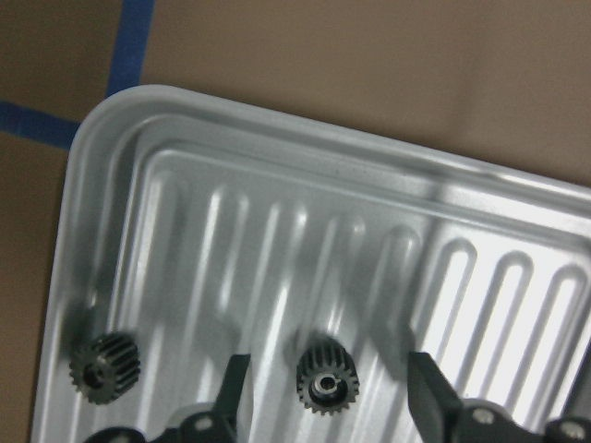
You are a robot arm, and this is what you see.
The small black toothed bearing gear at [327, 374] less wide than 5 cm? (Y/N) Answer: Y
